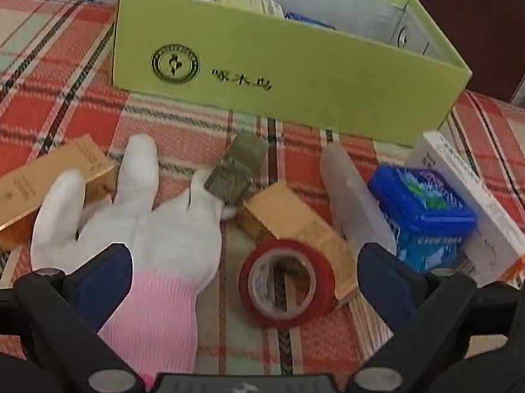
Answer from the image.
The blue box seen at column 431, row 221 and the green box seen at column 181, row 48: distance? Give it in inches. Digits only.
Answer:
8.0
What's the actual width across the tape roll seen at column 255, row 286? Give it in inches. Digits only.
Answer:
1.9
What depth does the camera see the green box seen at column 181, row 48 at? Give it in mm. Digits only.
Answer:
315
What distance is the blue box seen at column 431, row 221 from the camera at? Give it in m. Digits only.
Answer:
0.227
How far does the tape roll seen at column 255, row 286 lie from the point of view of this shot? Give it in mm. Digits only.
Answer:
225
